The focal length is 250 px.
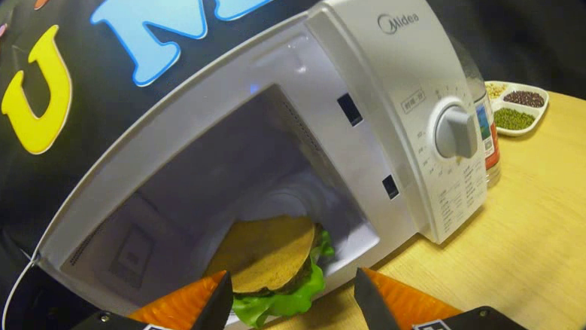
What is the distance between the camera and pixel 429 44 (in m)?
0.107

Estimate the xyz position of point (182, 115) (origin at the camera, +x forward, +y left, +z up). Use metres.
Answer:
(0.127, 0.062, 0.033)

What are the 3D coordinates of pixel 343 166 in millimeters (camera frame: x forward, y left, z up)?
(166, -34, -1)

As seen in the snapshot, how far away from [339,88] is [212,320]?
16.2cm

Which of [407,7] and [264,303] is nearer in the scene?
[407,7]

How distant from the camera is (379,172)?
0.172 m

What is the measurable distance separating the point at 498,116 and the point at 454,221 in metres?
0.242

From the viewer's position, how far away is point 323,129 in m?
0.153

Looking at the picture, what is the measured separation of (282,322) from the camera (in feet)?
0.671

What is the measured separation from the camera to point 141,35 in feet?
1.149

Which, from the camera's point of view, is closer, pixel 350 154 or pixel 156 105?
pixel 156 105

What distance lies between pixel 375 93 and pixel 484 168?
13.3cm

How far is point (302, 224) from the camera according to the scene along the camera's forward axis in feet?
0.678

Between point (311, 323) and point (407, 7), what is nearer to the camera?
point (407, 7)

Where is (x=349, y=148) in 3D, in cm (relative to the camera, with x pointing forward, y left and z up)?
(16.1, -3.7, 1.3)

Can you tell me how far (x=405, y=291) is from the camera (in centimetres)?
10.0

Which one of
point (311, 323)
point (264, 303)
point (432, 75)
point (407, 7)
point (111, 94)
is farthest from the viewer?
point (111, 94)

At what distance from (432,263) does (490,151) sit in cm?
13.6

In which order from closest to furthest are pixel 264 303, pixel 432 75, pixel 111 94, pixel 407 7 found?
1. pixel 407 7
2. pixel 432 75
3. pixel 264 303
4. pixel 111 94

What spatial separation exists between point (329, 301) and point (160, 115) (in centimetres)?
23.2

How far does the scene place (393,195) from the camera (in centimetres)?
18.3

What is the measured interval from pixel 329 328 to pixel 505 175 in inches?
10.51

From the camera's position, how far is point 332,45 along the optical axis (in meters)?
0.119
